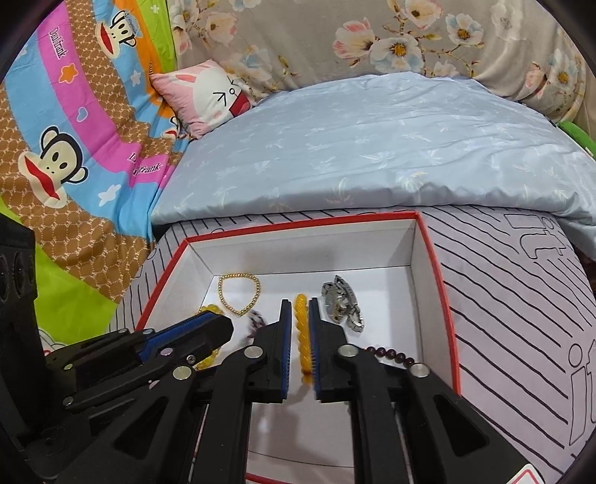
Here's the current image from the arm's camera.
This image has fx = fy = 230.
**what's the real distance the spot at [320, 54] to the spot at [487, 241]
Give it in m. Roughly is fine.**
Straight line: 0.93 m.

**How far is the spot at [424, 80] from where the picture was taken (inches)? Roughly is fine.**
The depth is 24 in.

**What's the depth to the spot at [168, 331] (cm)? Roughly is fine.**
The camera is 12 cm from the spot at [168, 331].

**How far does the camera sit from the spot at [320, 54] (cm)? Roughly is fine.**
I'd estimate 68 cm.

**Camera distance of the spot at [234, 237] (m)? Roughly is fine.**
It's 0.21 m away.

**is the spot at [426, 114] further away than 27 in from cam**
no

